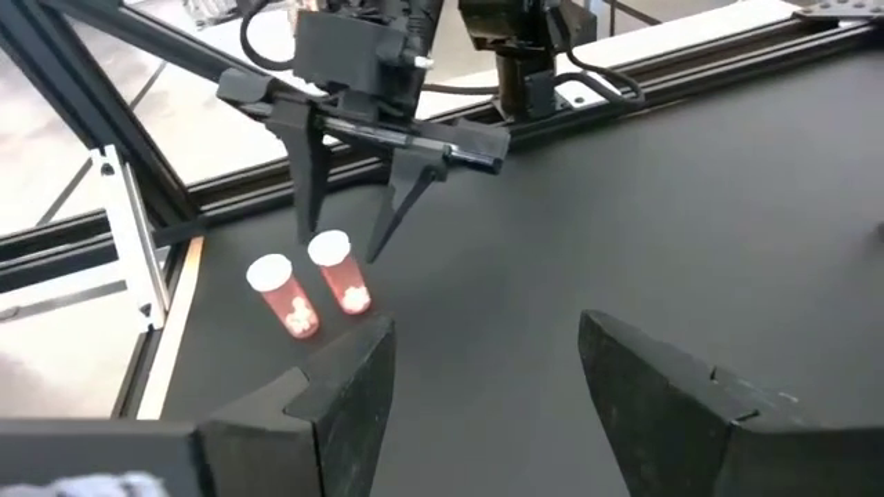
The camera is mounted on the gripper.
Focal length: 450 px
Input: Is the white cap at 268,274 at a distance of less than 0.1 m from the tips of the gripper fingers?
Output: no
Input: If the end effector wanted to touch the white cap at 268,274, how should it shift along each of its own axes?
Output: 0.122 m to the left, 0.057 m down and 0.164 m forward
